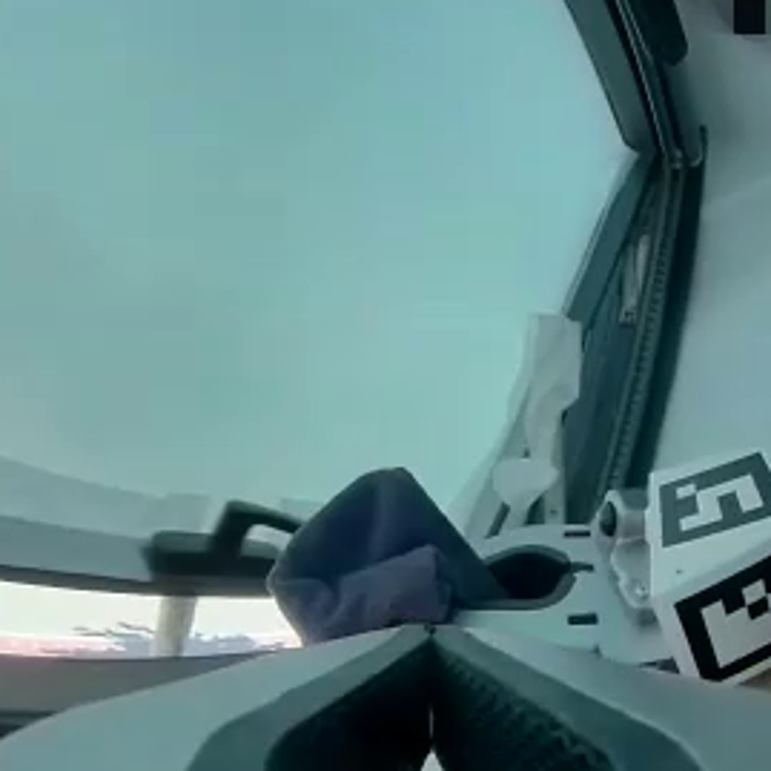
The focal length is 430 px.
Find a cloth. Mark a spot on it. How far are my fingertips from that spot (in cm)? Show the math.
Where the fingertips would meet: pixel (453, 616), depth ≈ 11.0 cm
Cloth: pixel (371, 548), depth ≈ 19.1 cm
Forward = object depth - fingertip depth = 19.1 - 11.0 = 8.1 cm
Right of the fingertips ≈ -3.2 cm
Down from the fingertips ≈ 0.7 cm
Total distance = √(forward² + right² + down²) = √(8.1² + (-3.2)² + 0.7²) = 8.7 cm
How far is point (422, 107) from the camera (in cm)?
35.7
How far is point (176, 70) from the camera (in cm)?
21.5
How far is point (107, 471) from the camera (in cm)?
27.3
